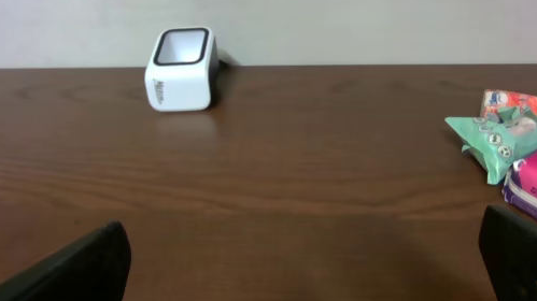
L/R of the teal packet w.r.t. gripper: right
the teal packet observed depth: 0.34 m
